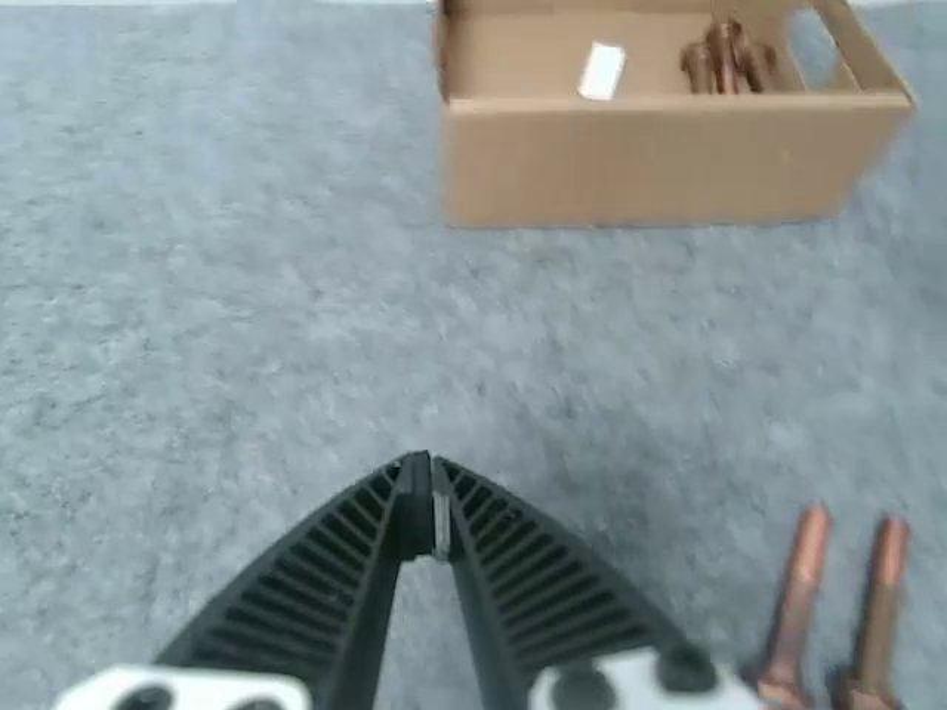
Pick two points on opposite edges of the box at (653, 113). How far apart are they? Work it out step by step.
Actual span ≈ 18.7 cm
Endpoints: (441, 113), (910, 113)
Apparent span = 910 − 441 = 469 px
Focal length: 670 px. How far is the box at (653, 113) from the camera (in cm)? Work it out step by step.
Depth = focal length × actual span / apparent span = 670 × 18.7 / 469 = 26.7 cm
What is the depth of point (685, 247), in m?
0.31
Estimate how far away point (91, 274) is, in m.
0.29
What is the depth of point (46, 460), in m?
0.25
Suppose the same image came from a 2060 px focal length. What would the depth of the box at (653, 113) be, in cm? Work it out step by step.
Depth = focal length × actual span / apparent span = 2060 × 18.7 / 469 = 82.1 cm
